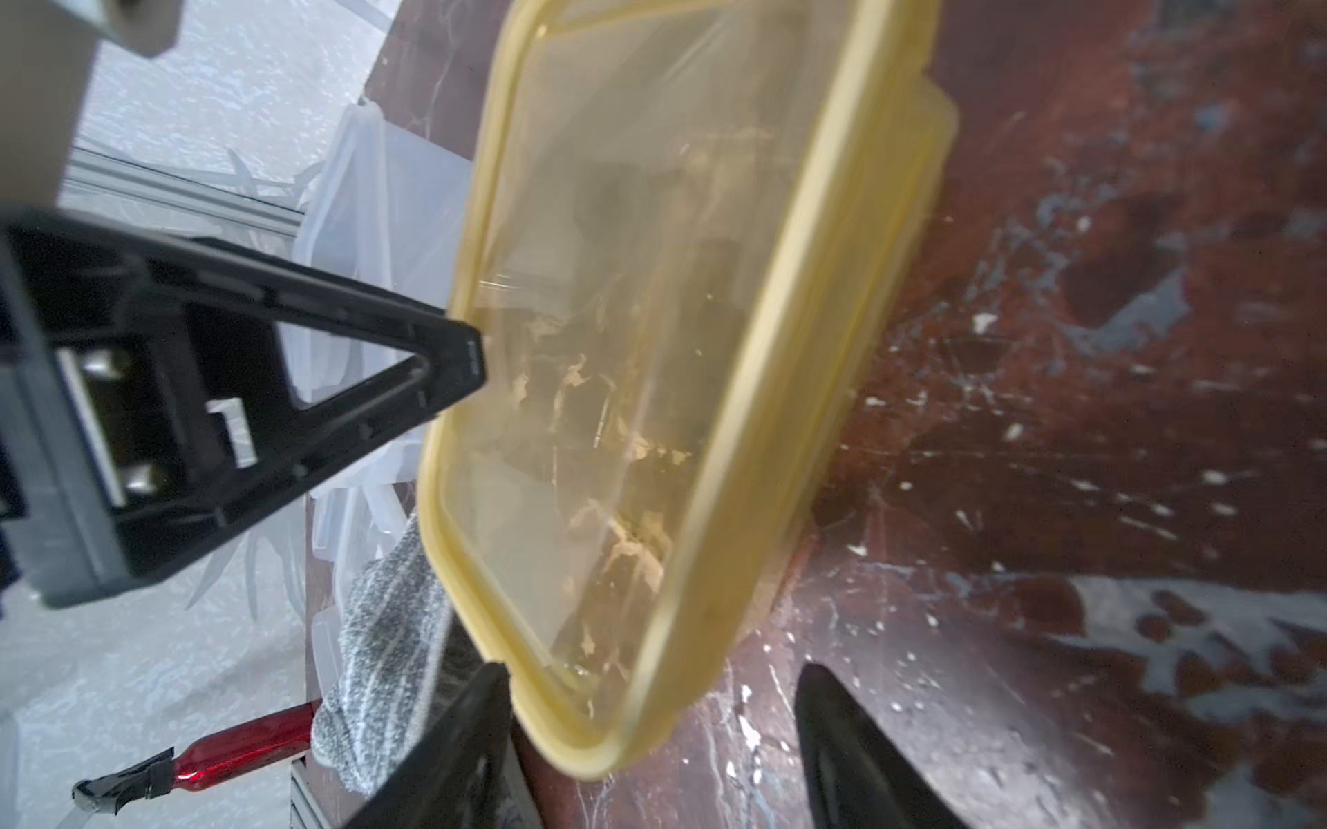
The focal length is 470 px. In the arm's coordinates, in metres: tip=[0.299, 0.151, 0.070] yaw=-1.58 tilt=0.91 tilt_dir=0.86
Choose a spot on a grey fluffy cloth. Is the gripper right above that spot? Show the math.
Grey fluffy cloth: at (412, 660)
Spot straight below the gripper: (798, 610)
Error right in the picture ≈ -0.142 m
Error up in the picture ≈ -0.037 m
Picture right, in the arm's axes = (cos(yaw), sin(yaw)) = (cos(-1.58), sin(-1.58)) = (-0.009, -1.000)
Picture up, in the arm's axes = (-sin(yaw), cos(yaw)) = (1.000, -0.009)
Move = error right × picture right + error up × picture up = -0.142 × (-0.009, -1.000) + (-0.037) × (1.000, -0.009) = (-0.036, 0.142) m
Target = tip + move = (0.299, 0.151) + (-0.036, 0.142) = (0.263, 0.293) m
Length of the move = √((-0.036)² + 0.142²) = 0.146 m
Lined up (within 0.02 m)? 0.146 ≥ 0.02, so no
